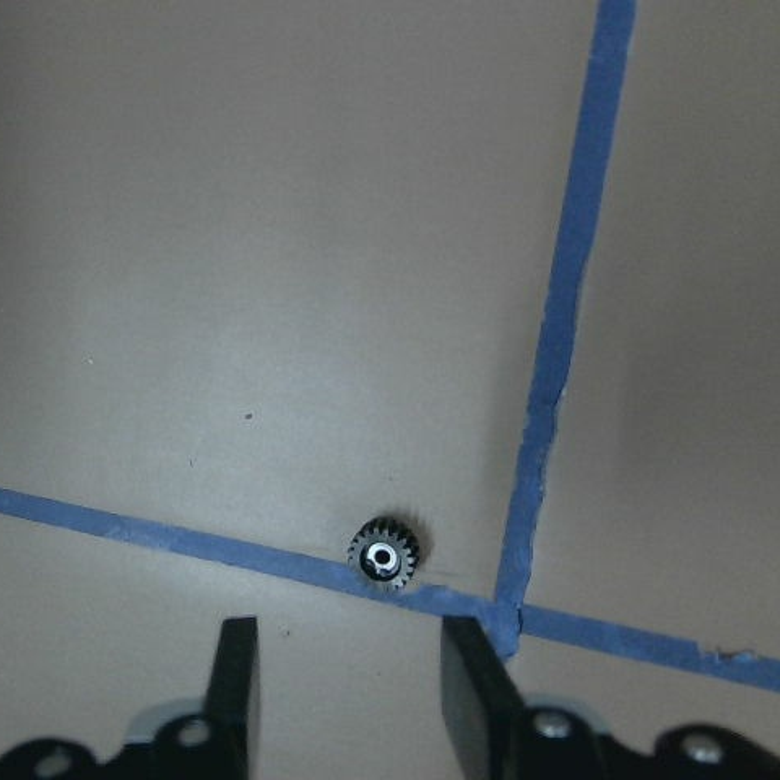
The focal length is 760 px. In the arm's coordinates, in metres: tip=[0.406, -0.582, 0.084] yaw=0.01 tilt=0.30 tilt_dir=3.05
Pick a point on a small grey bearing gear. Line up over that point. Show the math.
Small grey bearing gear: pixel (384, 548)
Where the gripper would land: (408, 551)
Offset right in the image ~ -0.008 m
Offset up in the image ~ 0.001 m
Image right, in the arm's axes = (cos(yaw), sin(yaw)) = (cos(0.01), sin(0.01)) = (1.000, 0.010)
Image up, in the arm's axes = (-sin(yaw), cos(yaw)) = (-0.010, 1.000)
Move = offset right * image right + offset up * image up = -0.008 * (1.000, 0.010) + 0.001 * (-0.010, 1.000) = (-0.008, 0.001) m
Target = tip + move = (0.406, -0.582) + (-0.008, 0.001) = (0.398, -0.581) m
Distance to move = sqrt((-0.008)**2 + 0.001**2) = 0.008 m
Lined up to begin with (within 0.02 m)? 0.008 < 0.02, so yes
